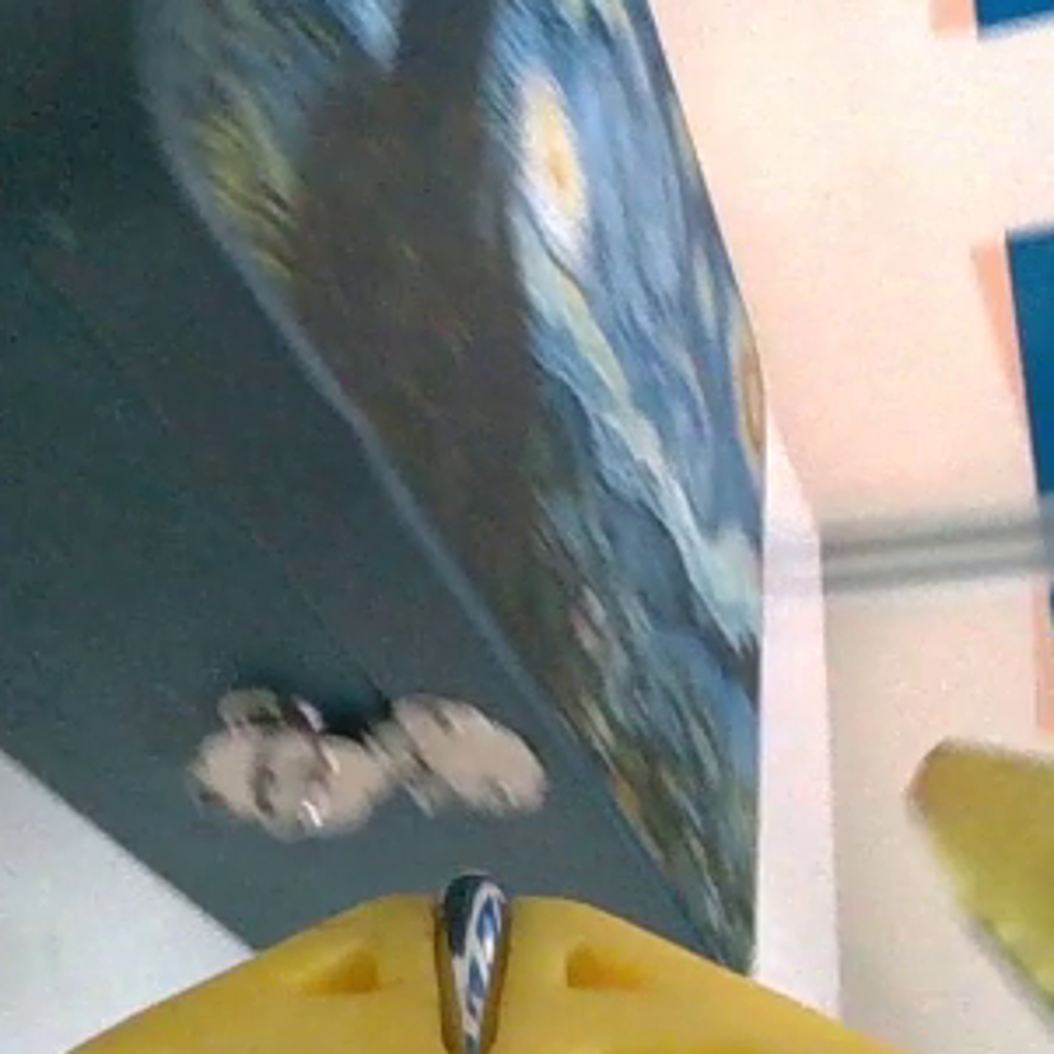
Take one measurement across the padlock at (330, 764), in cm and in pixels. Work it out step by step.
True span: about 3.9 cm
Edge pixels: (190, 759), (544, 774)
Span in the image = sqrt((544 - 190)^2 + (774 - 759)^2) = 354 px
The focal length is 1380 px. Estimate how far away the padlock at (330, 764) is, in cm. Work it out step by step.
Depth = focal length * true span / span in the image = 1380 * 3.9 / 354 = 15.2 cm
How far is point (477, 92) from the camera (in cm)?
13.8
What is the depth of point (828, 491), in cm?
82.3
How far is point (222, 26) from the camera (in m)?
0.09
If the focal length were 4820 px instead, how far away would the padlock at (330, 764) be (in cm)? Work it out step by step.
Depth = focal length * true span / span in the image = 4820 * 3.9 / 354 = 53.1 cm
